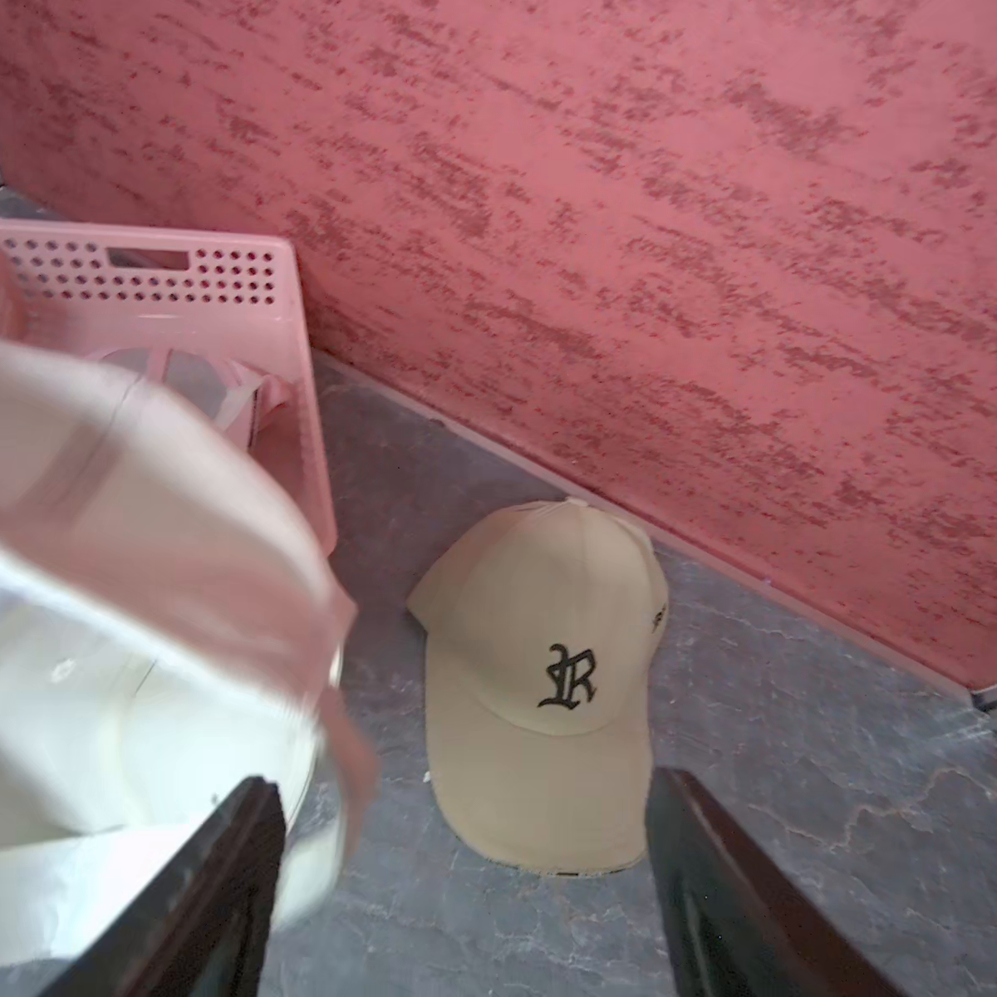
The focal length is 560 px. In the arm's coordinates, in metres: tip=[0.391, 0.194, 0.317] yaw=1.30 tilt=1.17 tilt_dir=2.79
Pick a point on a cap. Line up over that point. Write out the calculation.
Cap: at (537, 607)
Where the gripper would land: (356, 936)
Offset right in the picture ≈ 0.096 m
Offset up in the picture ≈ 0.164 m
Picture right, in the arm's axes = (cos(yaw), sin(yaw)) = (cos(1.30), sin(1.30)) = (0.267, 0.964)
Picture up, in the arm's axes = (-sin(yaw), cos(yaw)) = (-0.964, 0.267)
Move = offset right × picture right + offset up × picture up = 0.096 × (0.267, 0.964) + 0.164 × (-0.964, 0.267) = (-0.132, 0.136) m
Goal = tip + move = (0.391, 0.194) + (-0.132, 0.136) = (0.259, 0.330) m
Distance to move = √((-0.132)² + 0.136²) = 0.190 m
Already lined up (within 0.02 m)? 0.190 ≥ 0.02, so no
